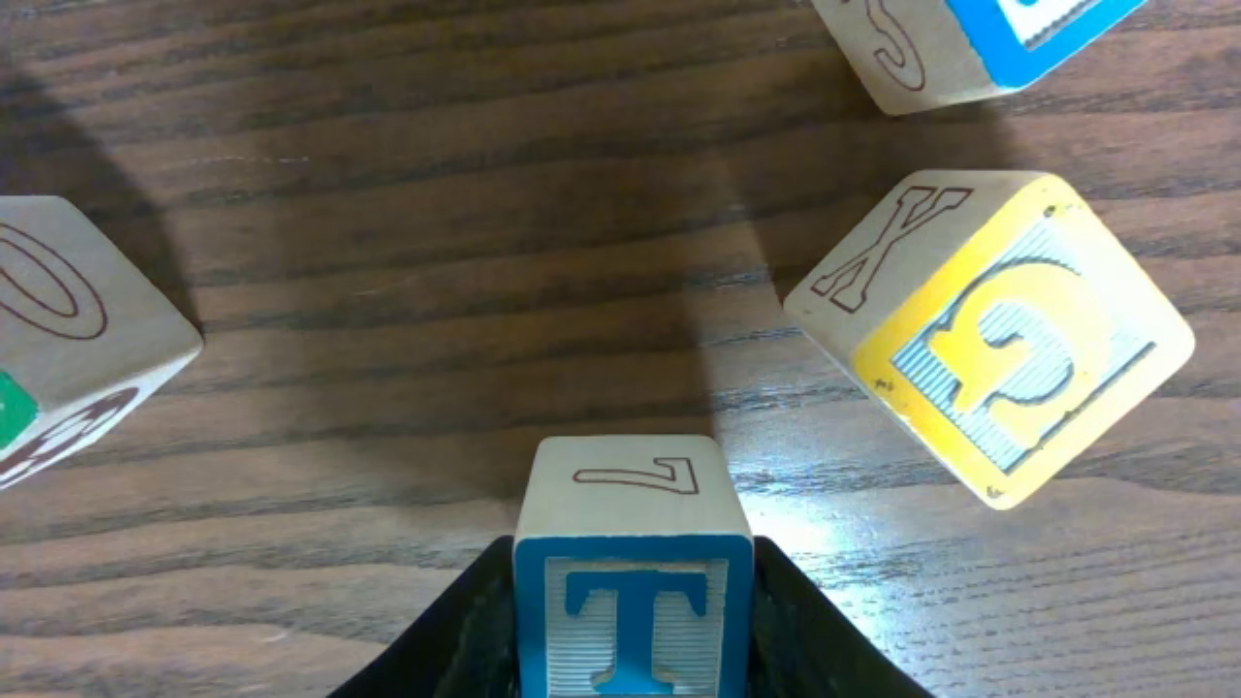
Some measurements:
### To move the yellow lettered cube located at (x=980, y=303) onto the spot of the green-edged block located at (x=20, y=408) by the shortest path, which way does it go in the image, left or right? Return JSON.
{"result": "left"}

### Suppose I flip the picture like a mirror. Where does the pale block located at (x=635, y=543) land relative to the blue-edged cube located at (x=941, y=51): right or left? Return JSON.
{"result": "right"}

### Would the test x < width / 2 evaluate to true for the green-edged block located at (x=20, y=408)? Return JSON.
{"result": "yes"}

### If the pale block located at (x=635, y=543) were packed so it is in the same image column as the yellow lettered cube located at (x=980, y=303), would that mean pushing it right? Return JSON.
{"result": "yes"}

